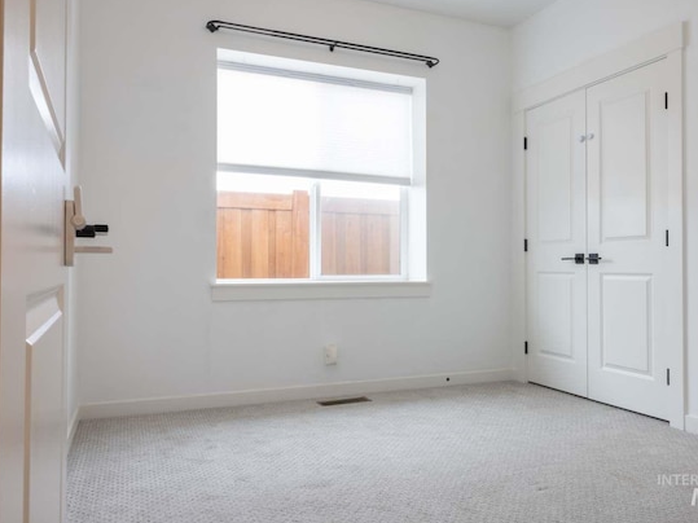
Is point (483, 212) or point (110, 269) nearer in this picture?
point (110, 269)

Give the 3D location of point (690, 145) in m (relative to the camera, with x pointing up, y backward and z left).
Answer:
(0.61, -2.87, -1.81)

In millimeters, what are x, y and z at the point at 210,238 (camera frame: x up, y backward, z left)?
(139, -3441, 850)

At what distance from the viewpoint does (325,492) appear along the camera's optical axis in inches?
81.5

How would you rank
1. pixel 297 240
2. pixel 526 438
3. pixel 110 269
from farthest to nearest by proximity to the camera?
pixel 297 240 → pixel 110 269 → pixel 526 438

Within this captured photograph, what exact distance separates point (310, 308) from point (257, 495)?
171cm

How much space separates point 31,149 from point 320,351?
3.30 metres

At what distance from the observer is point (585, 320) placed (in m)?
3.58

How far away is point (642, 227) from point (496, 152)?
137 cm

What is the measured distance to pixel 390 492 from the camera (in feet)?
6.76

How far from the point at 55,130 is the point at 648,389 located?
3.29 m

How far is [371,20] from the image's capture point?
386 centimetres

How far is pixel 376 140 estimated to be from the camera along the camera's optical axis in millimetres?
4020

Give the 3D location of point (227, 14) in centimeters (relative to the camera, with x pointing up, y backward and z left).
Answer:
(154, -348, 76)

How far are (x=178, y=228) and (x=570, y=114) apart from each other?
2.66m

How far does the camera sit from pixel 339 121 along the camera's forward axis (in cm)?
390

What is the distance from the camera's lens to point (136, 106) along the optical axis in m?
3.29

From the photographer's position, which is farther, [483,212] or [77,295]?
[483,212]

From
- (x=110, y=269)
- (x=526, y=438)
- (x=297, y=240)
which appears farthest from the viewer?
(x=297, y=240)

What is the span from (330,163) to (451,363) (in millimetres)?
1683

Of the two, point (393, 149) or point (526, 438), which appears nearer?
point (526, 438)

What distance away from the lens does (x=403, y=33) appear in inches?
156

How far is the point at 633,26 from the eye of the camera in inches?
127
